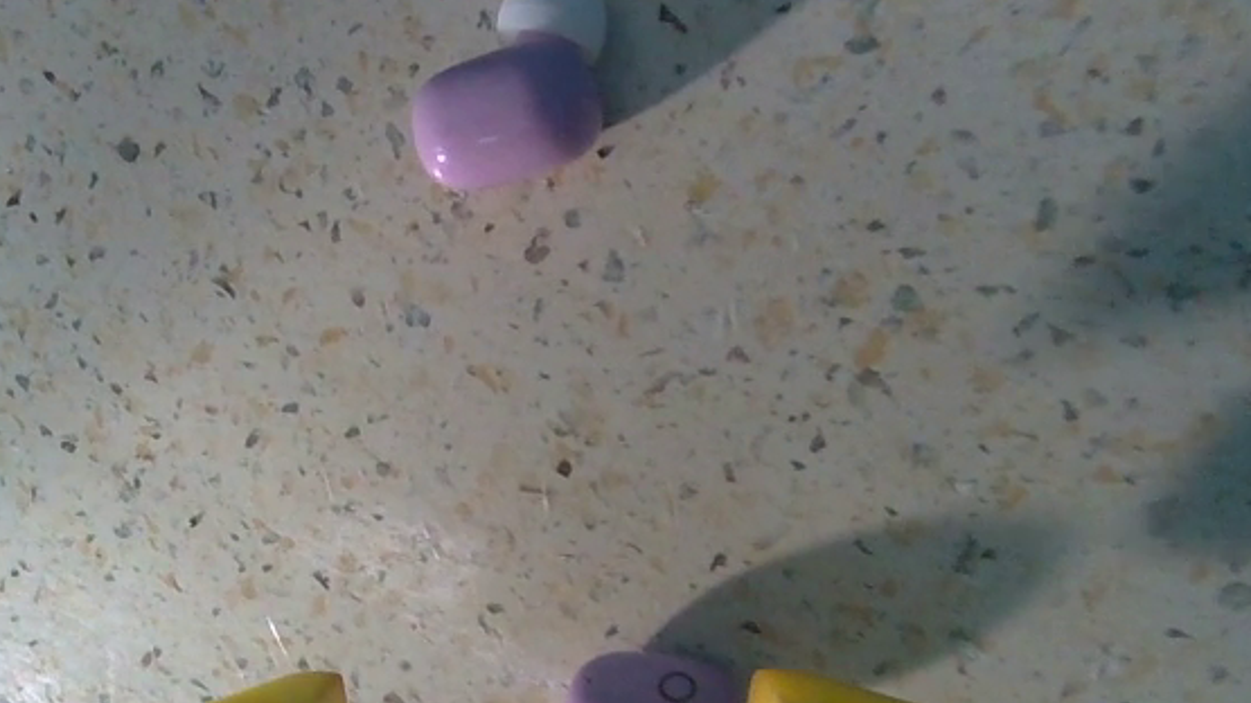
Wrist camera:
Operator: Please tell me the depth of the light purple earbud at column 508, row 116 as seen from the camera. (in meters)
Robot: 0.093 m
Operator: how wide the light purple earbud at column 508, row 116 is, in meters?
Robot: 0.015 m
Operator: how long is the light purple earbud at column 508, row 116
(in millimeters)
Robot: 26 mm
